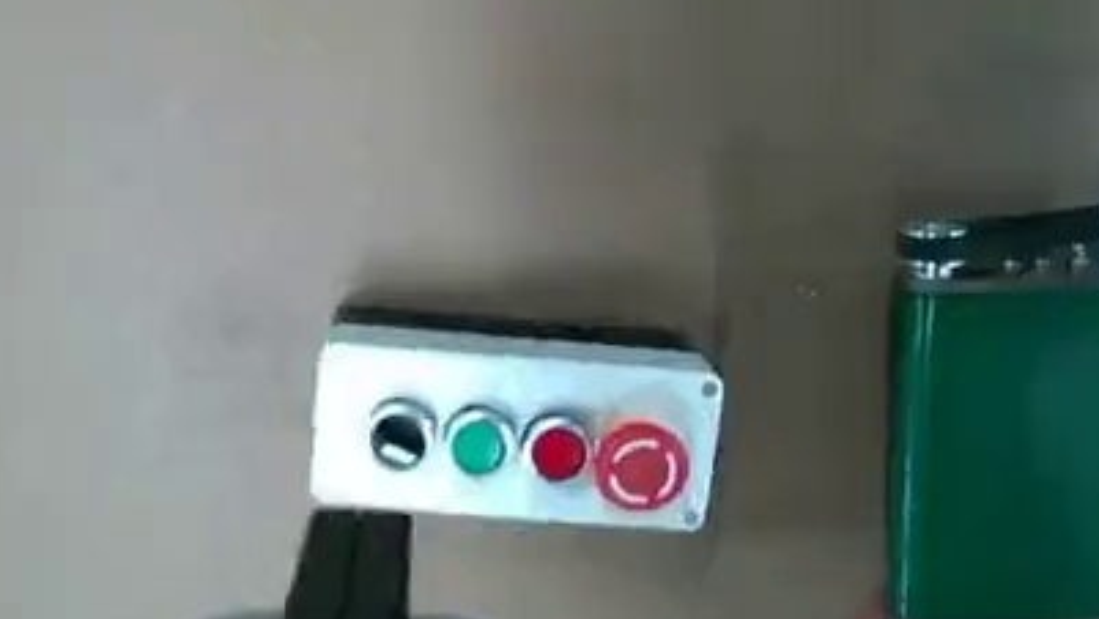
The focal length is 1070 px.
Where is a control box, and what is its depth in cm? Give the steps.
Pixel: (445, 414)
Opposite edges: (317, 405), (716, 435)
Apparent size = √((716 - 317)² + (435 - 405)²) = 400 px
True size ≈ 16.9 cm
Depth = focal length · true size / apparent size = 1070 · 16.9 / 400 = 45.2 cm
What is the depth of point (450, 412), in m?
0.446
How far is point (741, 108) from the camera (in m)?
0.492
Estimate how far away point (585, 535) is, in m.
0.529
